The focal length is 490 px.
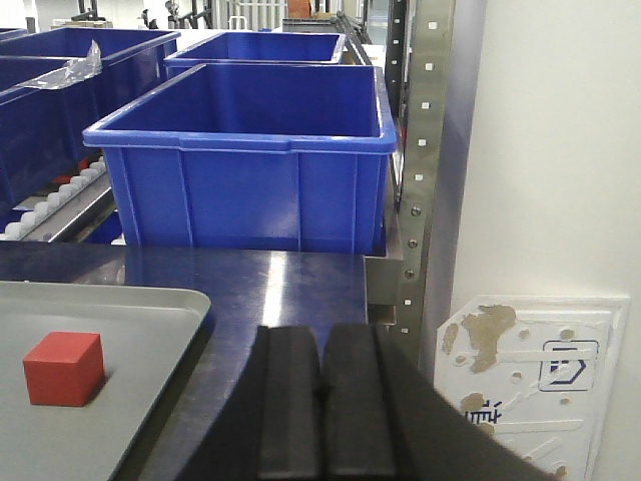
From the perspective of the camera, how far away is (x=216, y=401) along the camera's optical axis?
349mm

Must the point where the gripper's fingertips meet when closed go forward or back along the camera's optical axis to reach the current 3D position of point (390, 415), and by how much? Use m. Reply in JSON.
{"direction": "back", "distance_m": 0.036}

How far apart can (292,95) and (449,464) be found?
3.039ft

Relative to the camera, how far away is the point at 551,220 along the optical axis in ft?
2.657

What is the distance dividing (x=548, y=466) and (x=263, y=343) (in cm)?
105.6

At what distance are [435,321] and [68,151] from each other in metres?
0.726

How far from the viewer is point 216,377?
1.225ft

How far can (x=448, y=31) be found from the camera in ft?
2.145

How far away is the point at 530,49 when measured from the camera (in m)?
0.731

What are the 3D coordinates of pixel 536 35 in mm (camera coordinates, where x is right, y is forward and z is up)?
(312, 724, 268)

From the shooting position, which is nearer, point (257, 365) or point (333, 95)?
point (257, 365)

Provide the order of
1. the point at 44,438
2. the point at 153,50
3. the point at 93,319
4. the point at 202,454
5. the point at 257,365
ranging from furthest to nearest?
the point at 153,50, the point at 93,319, the point at 44,438, the point at 257,365, the point at 202,454

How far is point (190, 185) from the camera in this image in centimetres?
59.2

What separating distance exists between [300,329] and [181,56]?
102.7 cm

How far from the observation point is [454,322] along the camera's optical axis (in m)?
0.863

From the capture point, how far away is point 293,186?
0.579 metres

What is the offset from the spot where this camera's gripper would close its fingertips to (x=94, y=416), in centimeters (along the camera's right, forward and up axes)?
(-14.7, 20.9, -9.7)

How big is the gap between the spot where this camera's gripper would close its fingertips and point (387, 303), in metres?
0.534

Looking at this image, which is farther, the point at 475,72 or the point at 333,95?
the point at 333,95

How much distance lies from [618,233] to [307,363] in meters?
0.863

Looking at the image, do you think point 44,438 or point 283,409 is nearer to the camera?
point 283,409

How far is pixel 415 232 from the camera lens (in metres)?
0.708

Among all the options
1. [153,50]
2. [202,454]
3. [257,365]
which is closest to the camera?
[202,454]

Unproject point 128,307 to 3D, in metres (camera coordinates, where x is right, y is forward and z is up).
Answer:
(-0.174, 0.459, -0.078)

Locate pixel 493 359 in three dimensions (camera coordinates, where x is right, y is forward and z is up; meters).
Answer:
(0.306, 0.884, -0.241)

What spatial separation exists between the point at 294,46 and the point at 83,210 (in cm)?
79.0

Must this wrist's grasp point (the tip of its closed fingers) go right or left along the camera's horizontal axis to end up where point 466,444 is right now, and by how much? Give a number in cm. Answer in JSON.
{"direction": "right", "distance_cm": 2.2}
